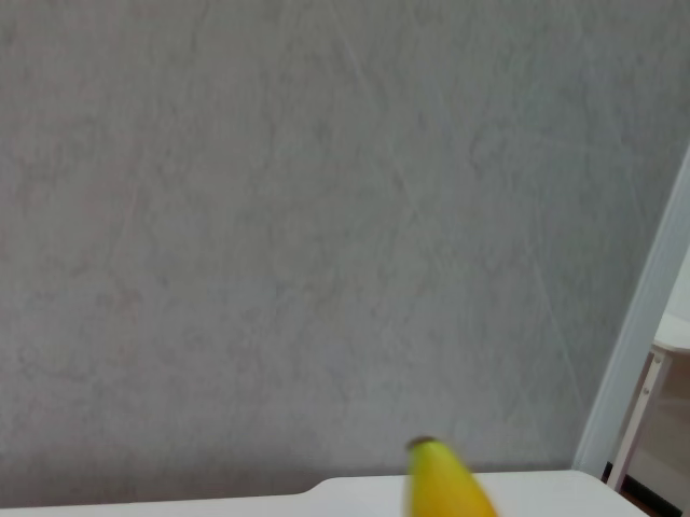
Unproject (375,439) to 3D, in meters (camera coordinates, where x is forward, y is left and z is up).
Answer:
(0.680, -0.039, -0.185)

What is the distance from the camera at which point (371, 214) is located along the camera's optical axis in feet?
1.960

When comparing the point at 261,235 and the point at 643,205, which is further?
the point at 643,205

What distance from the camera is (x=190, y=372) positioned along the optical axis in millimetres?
579

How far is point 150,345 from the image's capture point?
21.98 inches

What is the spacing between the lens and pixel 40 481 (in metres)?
0.550

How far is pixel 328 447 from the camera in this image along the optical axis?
2.168 ft

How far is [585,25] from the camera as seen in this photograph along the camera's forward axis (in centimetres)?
61.7

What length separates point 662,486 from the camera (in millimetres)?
2011

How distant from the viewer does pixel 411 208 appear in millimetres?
610

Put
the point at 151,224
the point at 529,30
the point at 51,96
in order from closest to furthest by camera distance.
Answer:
the point at 51,96, the point at 151,224, the point at 529,30

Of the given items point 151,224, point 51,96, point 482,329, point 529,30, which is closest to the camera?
point 51,96

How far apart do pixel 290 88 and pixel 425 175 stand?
150mm

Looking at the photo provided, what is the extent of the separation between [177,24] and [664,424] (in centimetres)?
199.9

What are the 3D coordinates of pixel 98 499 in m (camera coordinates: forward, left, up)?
(0.581, 0.209, -0.209)

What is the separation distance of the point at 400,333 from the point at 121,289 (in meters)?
0.268

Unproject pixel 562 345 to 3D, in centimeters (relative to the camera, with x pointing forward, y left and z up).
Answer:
(73.9, -25.1, -9.4)

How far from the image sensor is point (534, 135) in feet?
2.081

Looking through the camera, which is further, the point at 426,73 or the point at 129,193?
the point at 426,73

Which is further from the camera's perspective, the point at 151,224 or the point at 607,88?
the point at 607,88

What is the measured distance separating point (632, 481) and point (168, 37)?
2099 millimetres

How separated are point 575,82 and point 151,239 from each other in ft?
1.376

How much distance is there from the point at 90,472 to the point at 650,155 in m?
0.631
